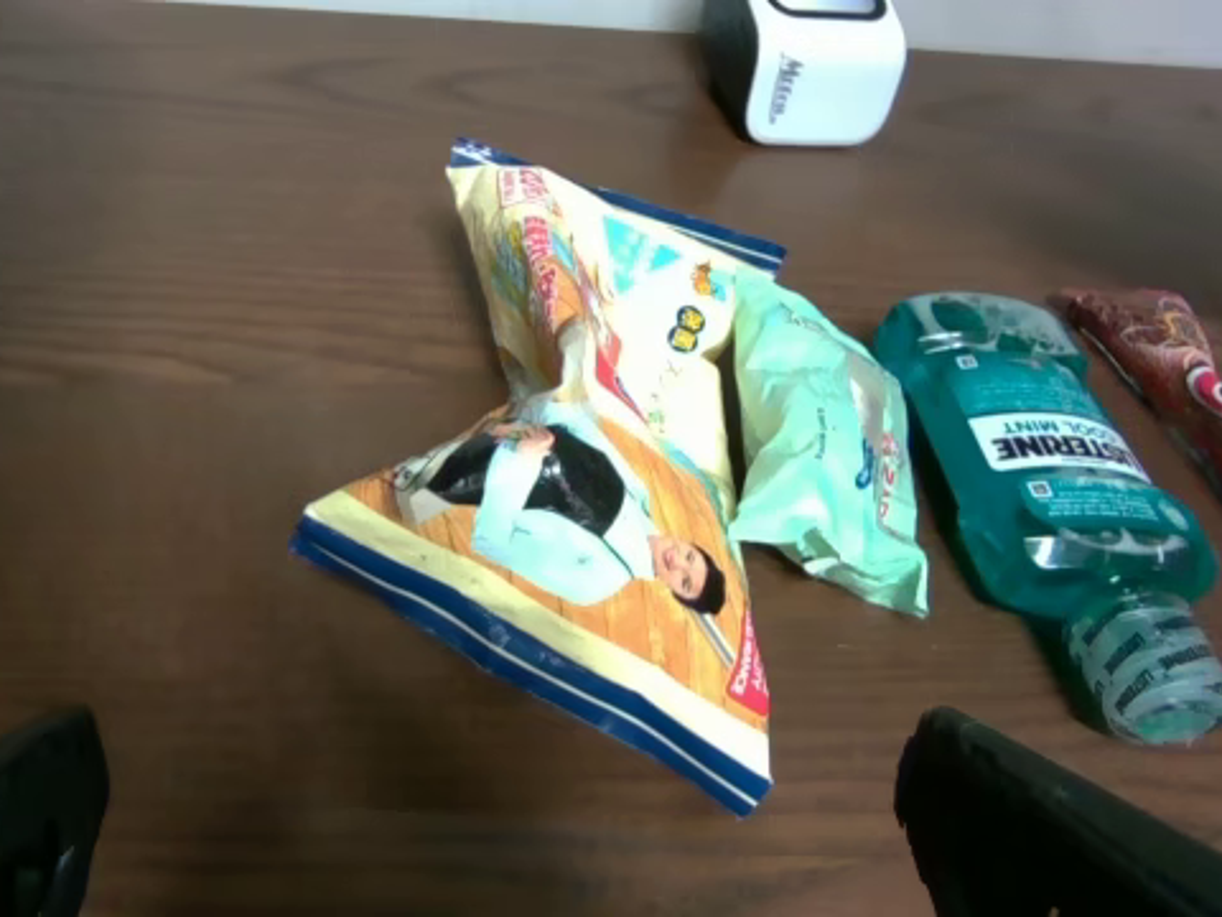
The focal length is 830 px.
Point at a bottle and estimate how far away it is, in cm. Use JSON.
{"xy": [1088, 556], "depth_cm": 24.6}
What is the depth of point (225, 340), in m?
0.316
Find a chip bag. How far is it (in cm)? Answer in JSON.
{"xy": [538, 536], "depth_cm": 19.5}
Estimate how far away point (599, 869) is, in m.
0.204
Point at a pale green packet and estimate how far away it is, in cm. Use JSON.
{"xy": [828, 497], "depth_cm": 24.2}
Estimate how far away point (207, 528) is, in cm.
25.8
